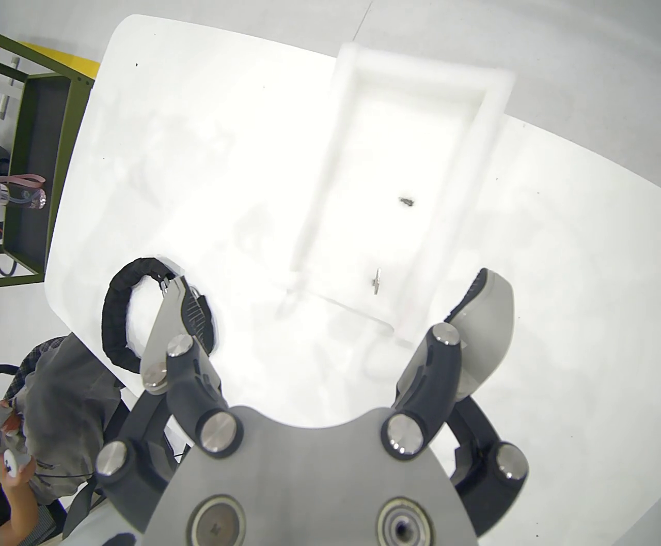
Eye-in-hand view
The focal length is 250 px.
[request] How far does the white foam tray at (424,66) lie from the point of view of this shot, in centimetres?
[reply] 21.4cm.
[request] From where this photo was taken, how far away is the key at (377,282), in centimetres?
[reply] 26.6cm.
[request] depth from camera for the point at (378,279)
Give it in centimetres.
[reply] 26.6cm.
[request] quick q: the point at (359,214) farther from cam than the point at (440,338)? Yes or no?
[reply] Yes.
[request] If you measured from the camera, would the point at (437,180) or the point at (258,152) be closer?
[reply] The point at (437,180).
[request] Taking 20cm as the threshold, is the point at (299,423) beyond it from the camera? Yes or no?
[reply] Yes.
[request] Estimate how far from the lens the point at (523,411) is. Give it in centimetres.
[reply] 24.0cm.
